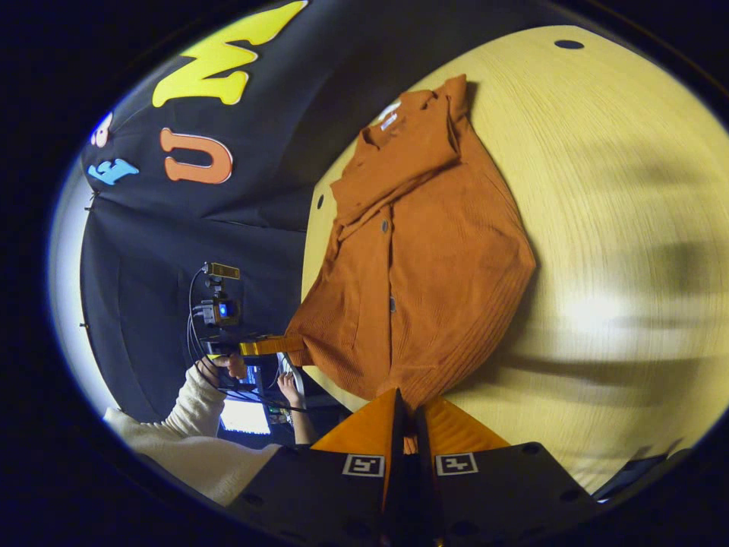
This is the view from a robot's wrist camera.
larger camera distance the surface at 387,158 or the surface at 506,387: surface at 387,158
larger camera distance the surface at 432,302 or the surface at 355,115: surface at 355,115
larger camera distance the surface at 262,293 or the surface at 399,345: surface at 262,293
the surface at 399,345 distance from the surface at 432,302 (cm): 8.1
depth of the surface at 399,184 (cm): 31.0
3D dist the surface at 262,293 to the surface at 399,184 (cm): 100.3
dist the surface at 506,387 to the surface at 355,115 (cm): 67.3
